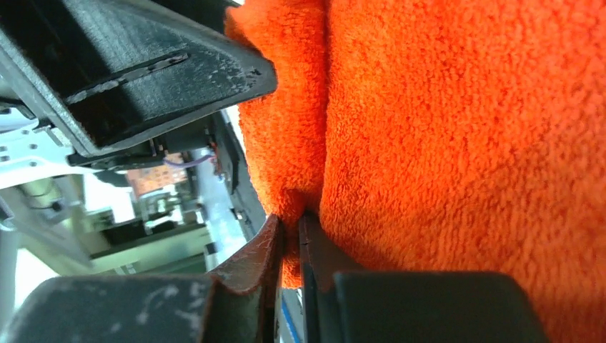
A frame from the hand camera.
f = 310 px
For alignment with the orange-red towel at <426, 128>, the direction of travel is right.
